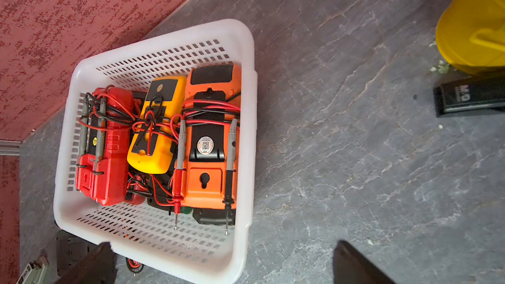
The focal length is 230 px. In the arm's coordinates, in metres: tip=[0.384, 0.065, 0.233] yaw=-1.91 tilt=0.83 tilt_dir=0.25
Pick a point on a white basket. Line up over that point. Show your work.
White basket: at (196, 253)
Spot straight below the gripper: (312, 203)
Gap right in the picture ≈ -0.115 m
Gap up in the picture ≈ -0.051 m
Picture right, in the arm's axes = (cos(yaw), sin(yaw)) = (cos(-1.91), sin(-1.91)) = (-0.333, -0.943)
Picture up, in the arm's axes = (-sin(yaw), cos(yaw)) = (0.943, -0.333)
Move = gap right × picture right + gap up × picture up = -0.115 × (-0.333, -0.943) + (-0.051) × (0.943, -0.333) = (-0.010, 0.125) m
Target = tip + move = (0.384, 0.065) + (-0.010, 0.125) = (0.374, 0.190) m
Length of the move = √((-0.010)² + 0.125²) = 0.125 m
Lined up already (within 0.02 m)? 0.125 ≥ 0.02, so no
